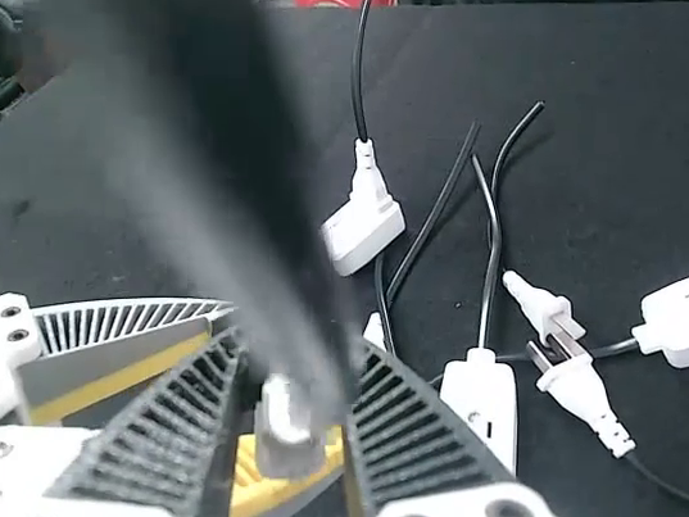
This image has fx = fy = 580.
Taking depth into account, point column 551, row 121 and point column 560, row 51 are 6.4 centimetres apart.
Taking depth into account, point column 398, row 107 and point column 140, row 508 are 34.4 centimetres apart.
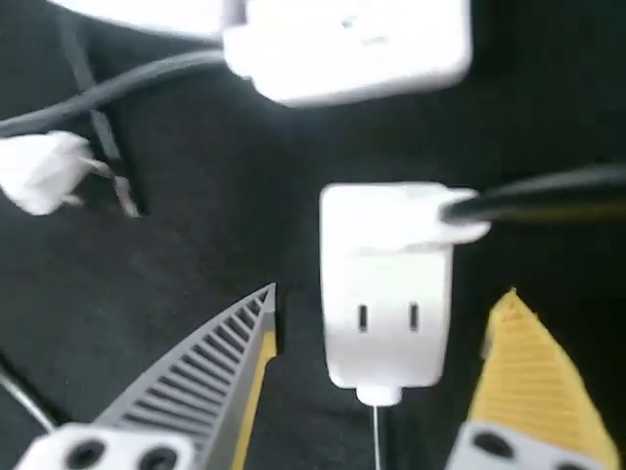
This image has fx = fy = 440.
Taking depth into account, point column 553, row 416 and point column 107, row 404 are 11.0 centimetres apart.
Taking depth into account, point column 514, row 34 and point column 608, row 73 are 2.2 centimetres apart.
